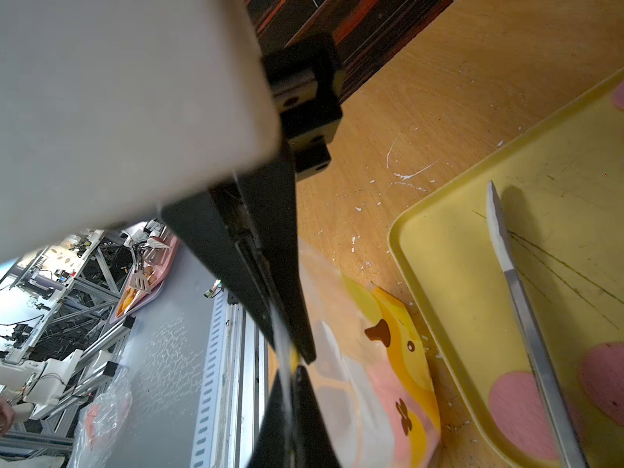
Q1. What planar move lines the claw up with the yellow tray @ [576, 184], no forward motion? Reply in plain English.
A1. Adjust 231 mm right and 26 mm up.

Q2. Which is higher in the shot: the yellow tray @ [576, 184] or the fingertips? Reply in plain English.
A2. The yellow tray @ [576, 184] is higher in the shot.

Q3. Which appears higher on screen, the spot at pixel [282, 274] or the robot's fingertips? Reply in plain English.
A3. The spot at pixel [282, 274] is higher in the photo.

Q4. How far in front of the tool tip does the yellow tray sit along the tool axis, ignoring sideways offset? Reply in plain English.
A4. The yellow tray: 142 mm.

